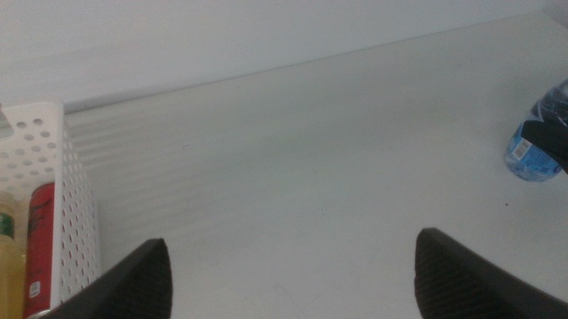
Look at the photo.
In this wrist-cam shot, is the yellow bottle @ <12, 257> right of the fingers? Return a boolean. False
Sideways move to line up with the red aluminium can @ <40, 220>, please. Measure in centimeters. 24.8 cm left.
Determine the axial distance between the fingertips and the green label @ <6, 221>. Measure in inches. 10.6 in.
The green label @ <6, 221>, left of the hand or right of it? Left.
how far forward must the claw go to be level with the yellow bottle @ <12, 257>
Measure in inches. 8.5 in.
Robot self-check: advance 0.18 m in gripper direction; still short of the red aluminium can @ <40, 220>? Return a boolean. True
